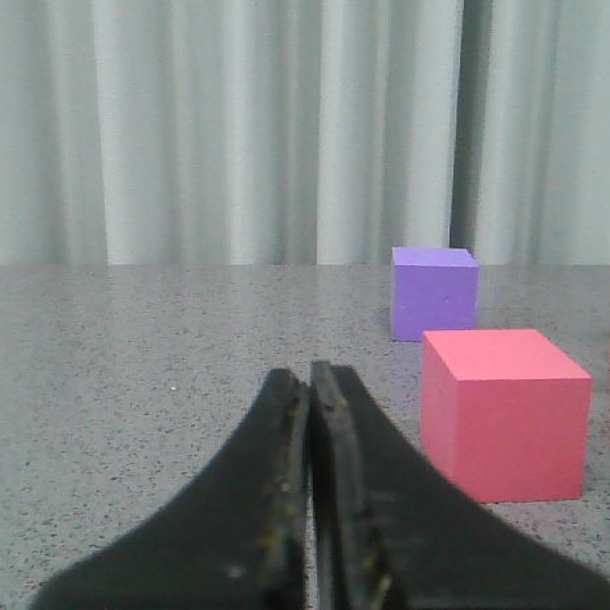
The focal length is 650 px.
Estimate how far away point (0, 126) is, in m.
0.686
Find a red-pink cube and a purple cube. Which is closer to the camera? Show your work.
Red-pink cube: pixel (505, 398), depth ≈ 28.5 cm
Purple cube: pixel (434, 279), depth ≈ 47.7 cm
Comparison: 28.5 < 47.7
Answer: red-pink cube
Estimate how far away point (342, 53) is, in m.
0.661
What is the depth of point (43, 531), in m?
0.278
